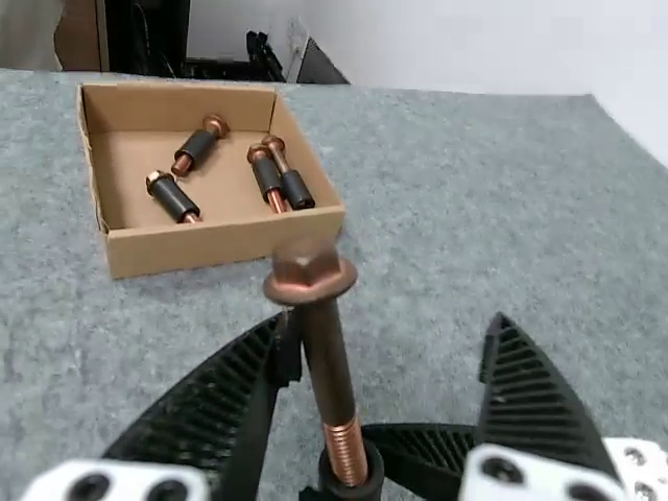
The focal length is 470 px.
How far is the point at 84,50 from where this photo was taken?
1.034 metres

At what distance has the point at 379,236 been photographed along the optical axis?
39.0cm

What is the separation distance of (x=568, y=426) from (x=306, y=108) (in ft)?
1.513

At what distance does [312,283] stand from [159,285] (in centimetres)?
22.5

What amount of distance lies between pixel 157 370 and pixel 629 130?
641mm

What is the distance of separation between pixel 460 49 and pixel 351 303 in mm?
687

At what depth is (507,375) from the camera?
103 millimetres

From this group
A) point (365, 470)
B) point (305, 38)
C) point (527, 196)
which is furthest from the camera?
point (305, 38)

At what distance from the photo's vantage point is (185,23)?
147.9 centimetres

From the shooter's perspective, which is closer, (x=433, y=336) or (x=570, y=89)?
(x=433, y=336)

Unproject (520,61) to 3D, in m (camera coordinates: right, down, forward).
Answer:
(0.312, -0.290, 0.747)

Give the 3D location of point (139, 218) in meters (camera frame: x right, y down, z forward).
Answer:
(-0.127, -0.019, 0.333)

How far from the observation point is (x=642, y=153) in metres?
0.570

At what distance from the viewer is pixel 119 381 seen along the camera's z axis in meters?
0.269

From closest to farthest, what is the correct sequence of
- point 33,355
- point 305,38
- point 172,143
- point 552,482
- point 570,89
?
1. point 552,482
2. point 33,355
3. point 172,143
4. point 570,89
5. point 305,38

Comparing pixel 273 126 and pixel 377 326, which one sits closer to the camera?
pixel 377 326

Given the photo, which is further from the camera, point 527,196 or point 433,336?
point 527,196

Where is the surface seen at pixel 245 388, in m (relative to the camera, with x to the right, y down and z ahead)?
(-0.016, 0.030, 0.101)

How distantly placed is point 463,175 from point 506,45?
0.416 meters

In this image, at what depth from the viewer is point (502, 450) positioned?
0.252 feet

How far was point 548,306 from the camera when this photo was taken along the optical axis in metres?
0.362

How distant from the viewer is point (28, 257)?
1.003 ft

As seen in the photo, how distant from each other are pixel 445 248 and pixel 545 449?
31.7 cm
